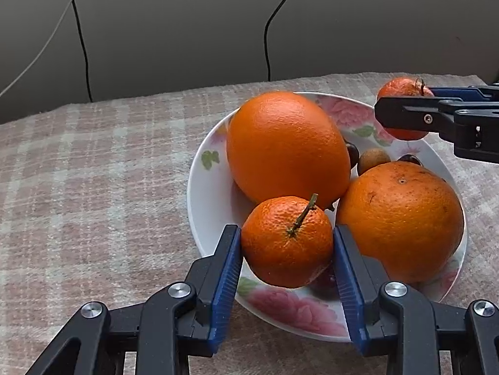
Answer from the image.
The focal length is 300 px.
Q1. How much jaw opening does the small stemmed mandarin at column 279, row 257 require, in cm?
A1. about 3.4 centimetres

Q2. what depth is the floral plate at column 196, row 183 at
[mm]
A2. about 161 millimetres

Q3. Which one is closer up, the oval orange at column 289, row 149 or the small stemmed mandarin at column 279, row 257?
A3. the small stemmed mandarin

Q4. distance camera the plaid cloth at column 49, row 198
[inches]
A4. about 6.5 inches

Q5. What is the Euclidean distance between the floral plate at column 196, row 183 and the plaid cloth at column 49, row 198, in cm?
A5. about 12.1 centimetres

